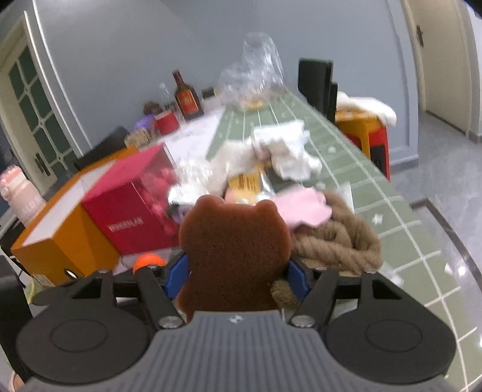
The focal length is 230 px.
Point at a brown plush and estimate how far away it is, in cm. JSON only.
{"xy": [236, 247], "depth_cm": 11.6}
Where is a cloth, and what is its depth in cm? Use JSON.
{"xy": [387, 116], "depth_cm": 76.5}
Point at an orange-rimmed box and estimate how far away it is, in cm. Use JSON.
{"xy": [62, 242], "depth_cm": 21.8}
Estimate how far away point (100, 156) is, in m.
0.831
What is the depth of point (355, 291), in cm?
8.0
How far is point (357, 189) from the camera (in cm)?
26.2
